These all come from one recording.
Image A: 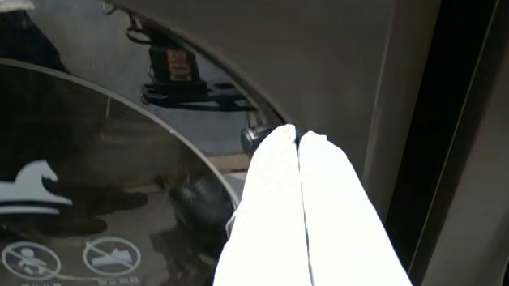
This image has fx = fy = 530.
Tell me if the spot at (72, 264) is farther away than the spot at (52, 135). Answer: Yes.
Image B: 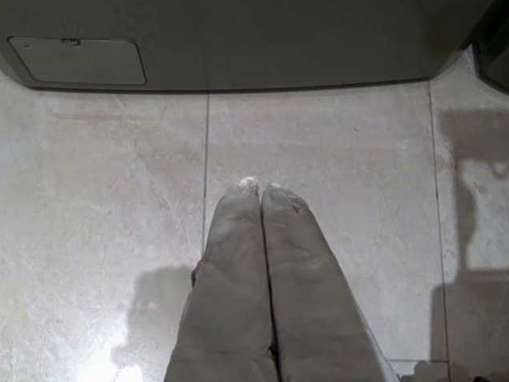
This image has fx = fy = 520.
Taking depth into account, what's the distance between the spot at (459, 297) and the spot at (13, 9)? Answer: 26.0 inches
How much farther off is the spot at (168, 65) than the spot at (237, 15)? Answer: Around 3.6 inches, I think.
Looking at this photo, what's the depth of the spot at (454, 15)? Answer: I'd say 25.4 inches.
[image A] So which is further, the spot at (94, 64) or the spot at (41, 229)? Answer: The spot at (41, 229) is the farther one.
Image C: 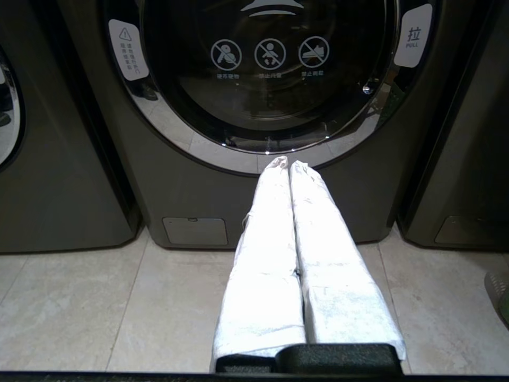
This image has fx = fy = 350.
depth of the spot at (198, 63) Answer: It's about 23.4 inches away.
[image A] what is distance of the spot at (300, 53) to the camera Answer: It's 13.7 inches away.
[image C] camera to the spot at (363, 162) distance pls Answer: The depth is 29.2 inches.
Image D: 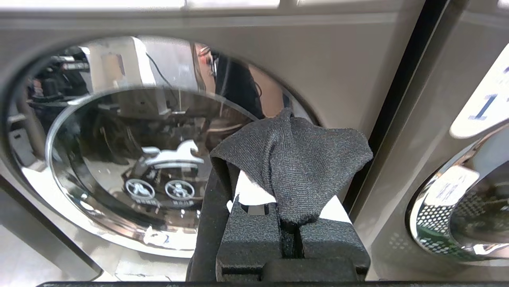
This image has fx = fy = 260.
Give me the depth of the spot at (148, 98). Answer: It's 13.5 inches away.
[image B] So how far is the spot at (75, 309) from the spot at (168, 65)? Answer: Approximately 13.8 inches.
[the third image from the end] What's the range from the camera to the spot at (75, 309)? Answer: Depth: 26.8 inches.
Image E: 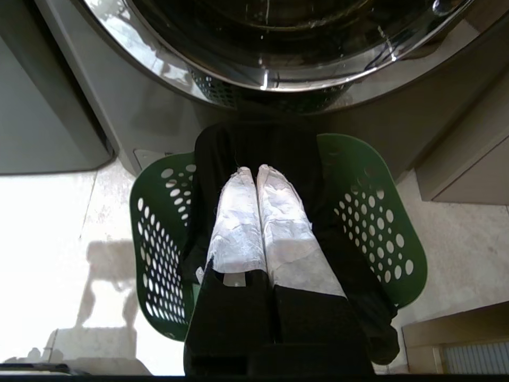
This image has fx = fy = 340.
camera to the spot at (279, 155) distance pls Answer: Depth: 19.9 inches.
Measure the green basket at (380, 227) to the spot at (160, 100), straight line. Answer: It's about 15.9 inches.
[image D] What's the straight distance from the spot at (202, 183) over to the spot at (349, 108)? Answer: roughly 11.1 inches
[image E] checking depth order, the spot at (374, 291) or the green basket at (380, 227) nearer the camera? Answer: It's the spot at (374, 291).
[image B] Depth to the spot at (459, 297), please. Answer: I'd say 28.3 inches.
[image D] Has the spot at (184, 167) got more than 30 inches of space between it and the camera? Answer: No.
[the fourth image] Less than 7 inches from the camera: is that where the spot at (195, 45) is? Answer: No.
